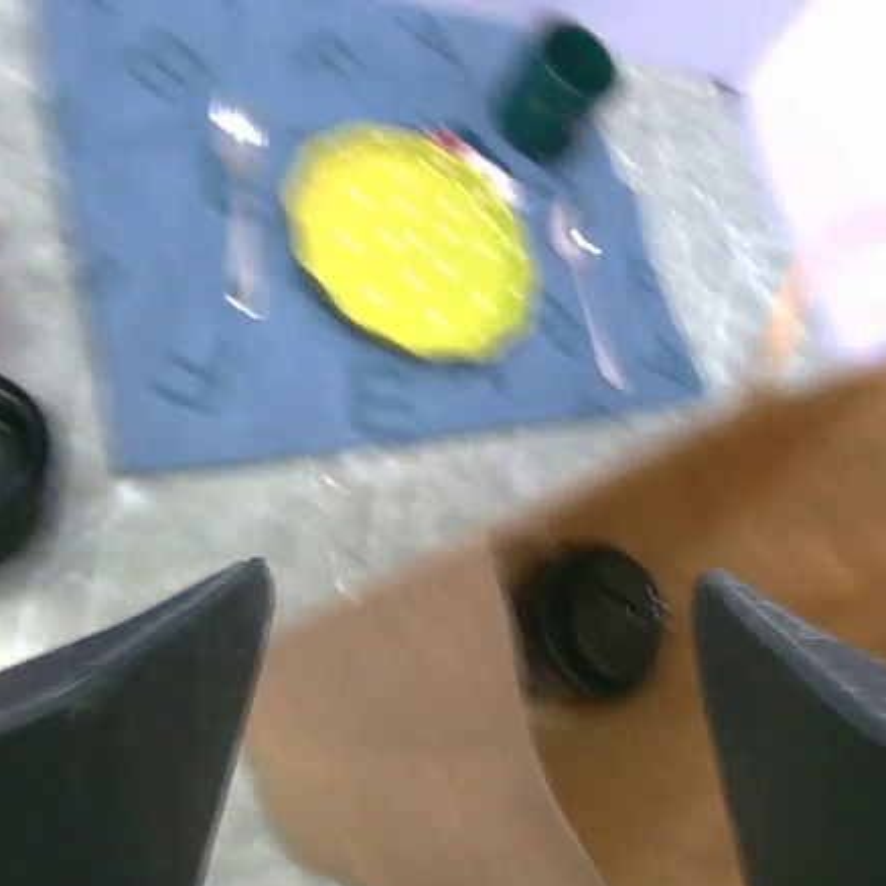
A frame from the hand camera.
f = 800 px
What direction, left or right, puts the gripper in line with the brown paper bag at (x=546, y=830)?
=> The brown paper bag at (x=546, y=830)? right.
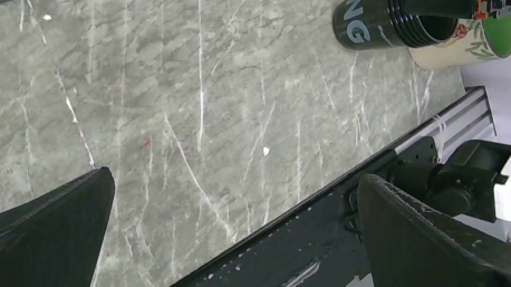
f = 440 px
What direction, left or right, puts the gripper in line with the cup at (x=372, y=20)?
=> The cup at (x=372, y=20)? right.
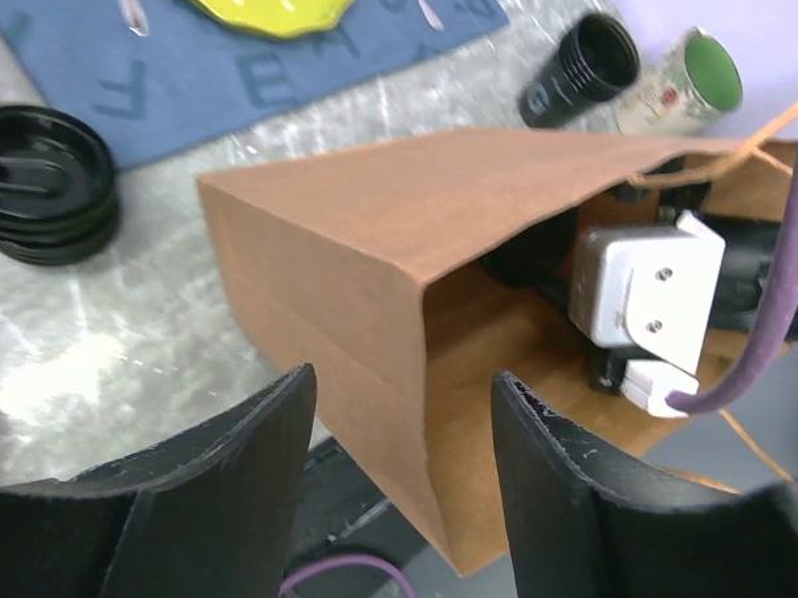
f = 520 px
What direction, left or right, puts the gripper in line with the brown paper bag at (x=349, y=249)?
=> The brown paper bag at (x=349, y=249)? left.
